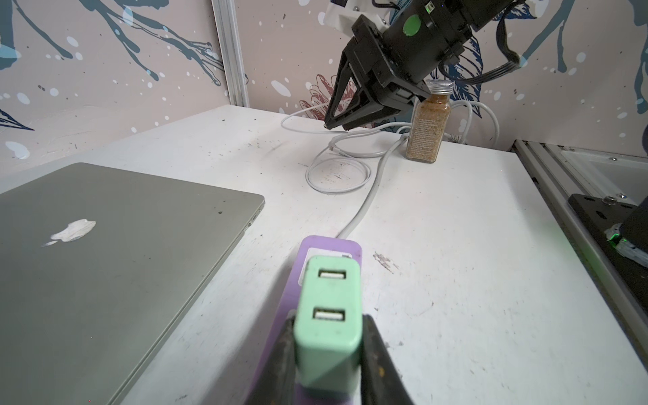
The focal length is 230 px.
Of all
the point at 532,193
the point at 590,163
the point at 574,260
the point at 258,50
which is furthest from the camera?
the point at 258,50

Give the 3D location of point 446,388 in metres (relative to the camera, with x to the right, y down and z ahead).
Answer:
(0.076, 0.110, 0.139)

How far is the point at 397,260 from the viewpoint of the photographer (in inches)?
8.55

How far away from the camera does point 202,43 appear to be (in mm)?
599

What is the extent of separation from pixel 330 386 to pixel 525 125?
58.5cm

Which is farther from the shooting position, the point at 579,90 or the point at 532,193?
the point at 579,90

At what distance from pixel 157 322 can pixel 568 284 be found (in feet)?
1.095

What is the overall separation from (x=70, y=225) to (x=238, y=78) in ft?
1.863

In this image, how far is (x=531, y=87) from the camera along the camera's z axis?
42.6 cm

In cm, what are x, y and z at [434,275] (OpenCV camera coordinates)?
(10.1, 6.5, 20.5)

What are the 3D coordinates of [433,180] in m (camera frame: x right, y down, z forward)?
(0.165, -0.025, 0.340)

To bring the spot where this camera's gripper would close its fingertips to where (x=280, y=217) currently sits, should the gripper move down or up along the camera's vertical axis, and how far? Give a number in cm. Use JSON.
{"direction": "up", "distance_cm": 2.9}

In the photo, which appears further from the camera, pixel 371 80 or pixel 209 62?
pixel 209 62

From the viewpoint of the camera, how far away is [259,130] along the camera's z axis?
0.489 metres

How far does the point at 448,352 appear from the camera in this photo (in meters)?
0.155

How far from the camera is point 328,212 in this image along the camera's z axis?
273 millimetres

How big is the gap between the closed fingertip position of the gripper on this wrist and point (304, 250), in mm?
78

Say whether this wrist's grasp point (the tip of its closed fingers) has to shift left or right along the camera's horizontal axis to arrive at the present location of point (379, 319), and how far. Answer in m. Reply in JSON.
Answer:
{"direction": "right", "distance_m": 0.043}

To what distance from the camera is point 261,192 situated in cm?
30.3

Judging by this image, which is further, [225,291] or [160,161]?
[160,161]

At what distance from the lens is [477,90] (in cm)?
45.9

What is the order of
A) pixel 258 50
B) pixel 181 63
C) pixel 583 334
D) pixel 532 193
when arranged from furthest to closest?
1. pixel 258 50
2. pixel 181 63
3. pixel 532 193
4. pixel 583 334

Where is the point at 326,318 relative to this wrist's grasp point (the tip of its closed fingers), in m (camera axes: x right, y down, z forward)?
(0.001, -0.008, -0.009)

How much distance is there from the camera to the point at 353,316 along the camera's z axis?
0.086 m

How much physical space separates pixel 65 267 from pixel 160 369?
12.7 cm

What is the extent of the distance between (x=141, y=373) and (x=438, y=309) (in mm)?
207

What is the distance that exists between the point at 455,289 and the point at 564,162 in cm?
38.7
